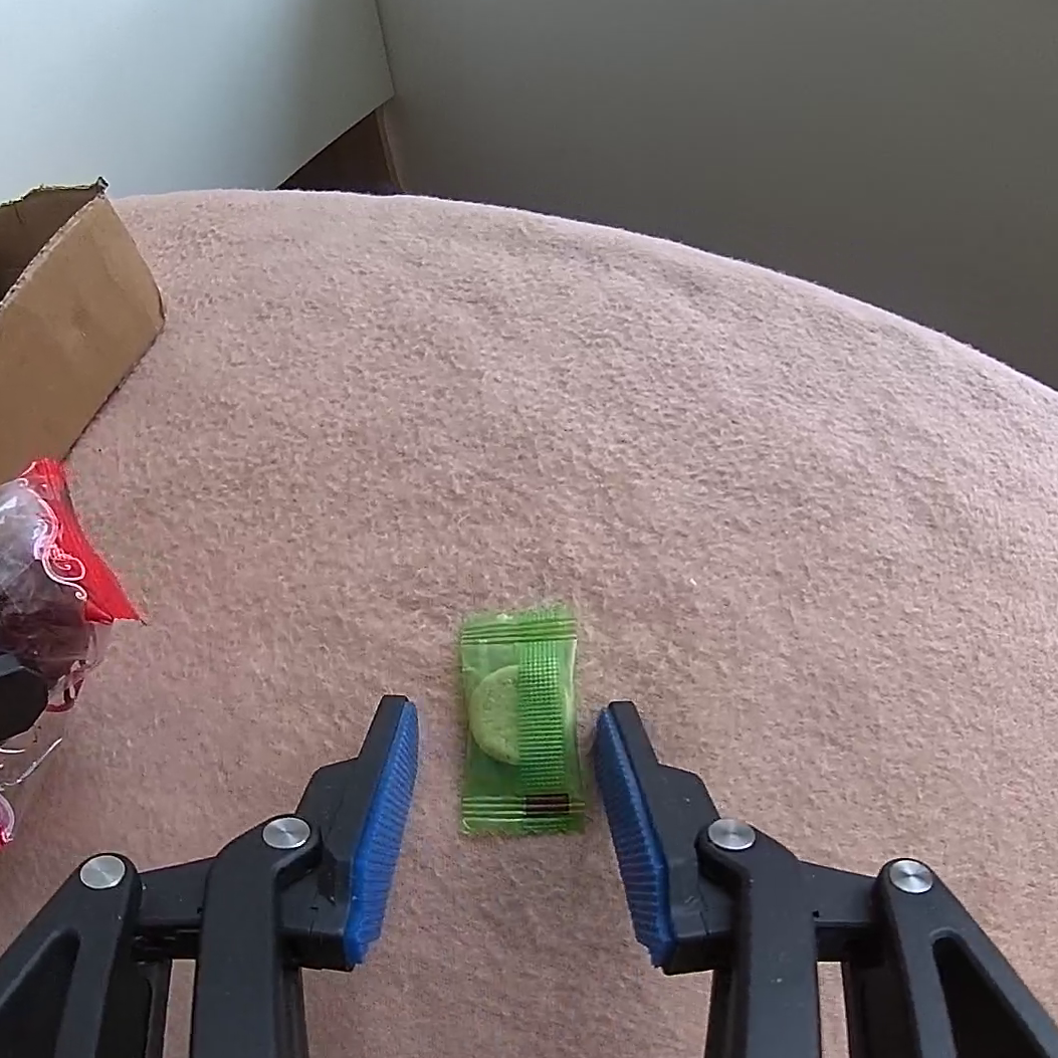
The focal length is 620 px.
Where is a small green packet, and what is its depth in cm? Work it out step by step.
Pixel: (515, 661)
Opposite edges: (520, 612), (523, 833)
Apparent size = sqrt((523 - 520)**2 + (833 - 612)**2) = 221 px
Real size ~ 4.7 cm
Distance from the camera = focal length * real size / apparent size = 620 * 4.7 / 221 = 13.2 cm
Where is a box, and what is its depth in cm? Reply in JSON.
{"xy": [41, 284], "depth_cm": 13.5}
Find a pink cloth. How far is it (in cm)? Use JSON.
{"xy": [884, 589], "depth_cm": 13.1}
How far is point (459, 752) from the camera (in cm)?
12.5
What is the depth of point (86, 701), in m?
0.135
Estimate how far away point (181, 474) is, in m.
0.163
